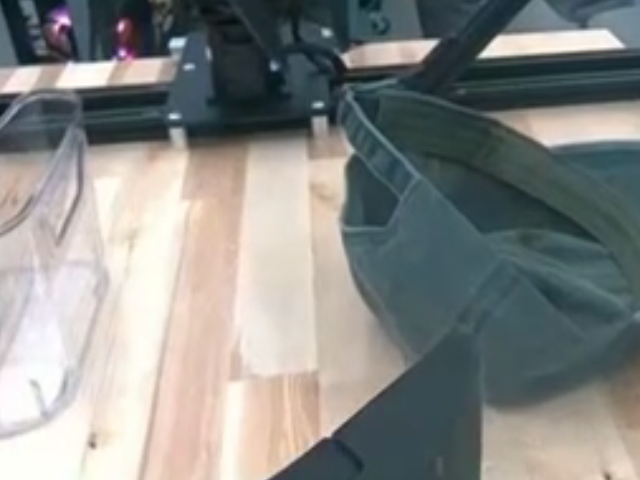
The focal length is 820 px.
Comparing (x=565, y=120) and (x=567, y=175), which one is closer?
(x=567, y=175)

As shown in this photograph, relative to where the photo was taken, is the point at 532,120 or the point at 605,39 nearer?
the point at 532,120

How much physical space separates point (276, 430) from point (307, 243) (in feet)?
0.534

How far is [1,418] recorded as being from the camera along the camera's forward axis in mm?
430

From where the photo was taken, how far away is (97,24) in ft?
7.309

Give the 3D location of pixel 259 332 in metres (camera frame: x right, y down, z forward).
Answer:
(-0.030, 0.050, 0.463)

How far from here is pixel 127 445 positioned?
0.402 meters

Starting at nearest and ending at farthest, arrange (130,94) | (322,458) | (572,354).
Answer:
(322,458) < (572,354) < (130,94)

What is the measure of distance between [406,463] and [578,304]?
32.6 centimetres

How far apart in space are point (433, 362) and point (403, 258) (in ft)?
0.897

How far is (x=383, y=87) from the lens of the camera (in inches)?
17.62

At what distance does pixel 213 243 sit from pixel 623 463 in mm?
298

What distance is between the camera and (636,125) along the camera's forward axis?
2.064ft

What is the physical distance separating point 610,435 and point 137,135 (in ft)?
1.510

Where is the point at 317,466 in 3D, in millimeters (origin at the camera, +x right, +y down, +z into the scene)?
(0, 19, 71)

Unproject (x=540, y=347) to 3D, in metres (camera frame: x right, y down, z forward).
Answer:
(0.096, 0.047, 0.347)

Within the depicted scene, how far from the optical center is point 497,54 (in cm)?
75.9

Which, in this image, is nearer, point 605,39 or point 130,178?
point 130,178

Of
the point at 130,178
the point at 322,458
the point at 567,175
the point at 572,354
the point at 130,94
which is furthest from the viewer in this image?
the point at 130,94

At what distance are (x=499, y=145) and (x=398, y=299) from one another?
0.167 metres

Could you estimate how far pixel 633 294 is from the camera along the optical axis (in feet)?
1.417

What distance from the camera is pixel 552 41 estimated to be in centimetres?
79.4

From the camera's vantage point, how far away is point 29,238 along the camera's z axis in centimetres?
38.8
